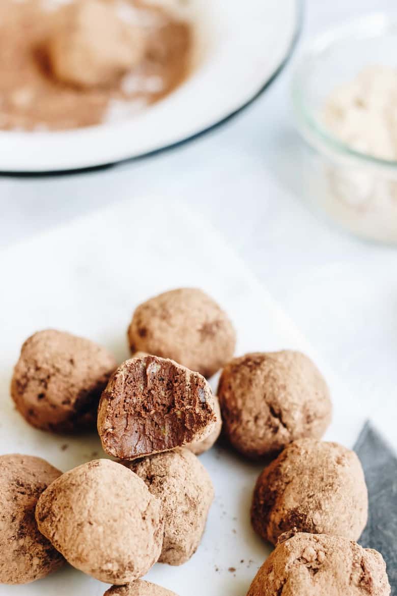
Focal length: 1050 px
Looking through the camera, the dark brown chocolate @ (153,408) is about 26.1 cm away.
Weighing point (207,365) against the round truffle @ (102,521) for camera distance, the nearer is the round truffle @ (102,521).
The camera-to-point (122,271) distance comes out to 33.7 cm.
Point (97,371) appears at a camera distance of 28.3 cm.
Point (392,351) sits 34.0 cm from the camera.
